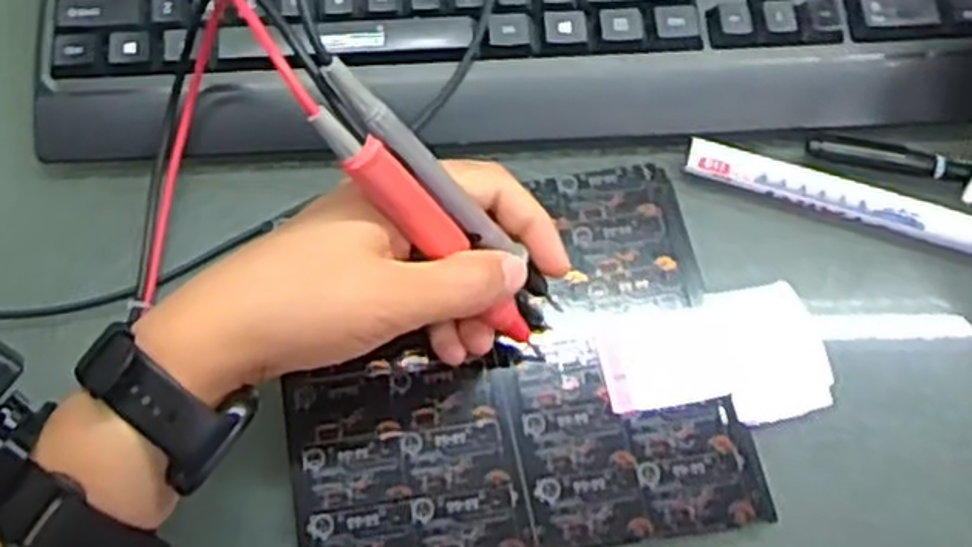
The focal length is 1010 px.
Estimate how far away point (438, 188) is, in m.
0.350
